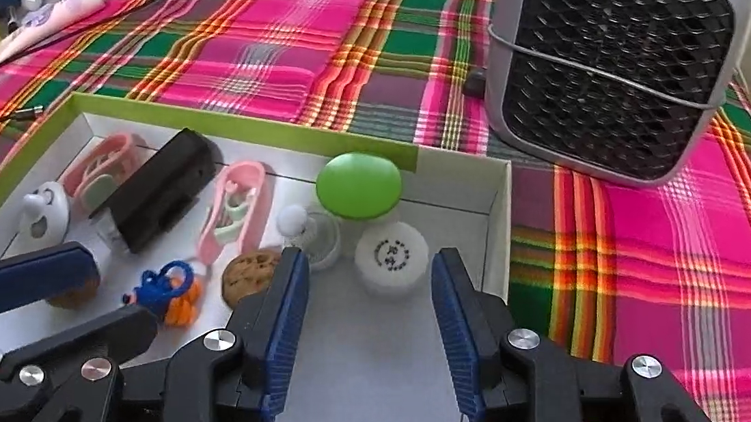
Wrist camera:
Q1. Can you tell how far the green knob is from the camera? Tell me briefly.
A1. I'd say 15.8 centimetres.

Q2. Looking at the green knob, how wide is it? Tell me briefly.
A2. About 3.2 centimetres, judging by the image.

